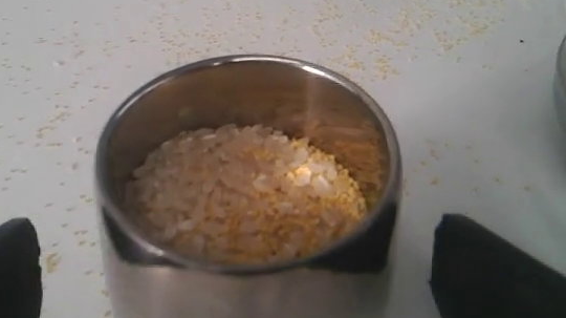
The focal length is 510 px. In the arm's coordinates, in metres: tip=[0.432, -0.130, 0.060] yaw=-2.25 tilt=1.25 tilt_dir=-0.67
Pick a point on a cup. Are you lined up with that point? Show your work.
Cup: pixel (253, 317)
Going straight down, the gripper lands at: (236, 254)
Error right in the image ≈ 0.002 m
Error up in the image ≈ -0.020 m
Image right, in the arm's axes = (cos(yaw), sin(yaw)) = (cos(-2.25), sin(-2.25)) = (-0.628, -0.778)
Image up, in the arm's axes = (-sin(yaw), cos(yaw)) = (0.778, -0.628)
Move = error right × image right + error up × image up = 0.002 × (-0.628, -0.778) + (-0.020) × (0.778, -0.628) = (-0.017, 0.011) m
Target = tip + move = (0.432, -0.130) + (-0.017, 0.011) = (0.415, -0.119) m
Length of the move = √((-0.017)² + 0.011²) = 0.02025 m
Lined up (within 0.02 m)? 0.02025 ≥ 0.02, so no
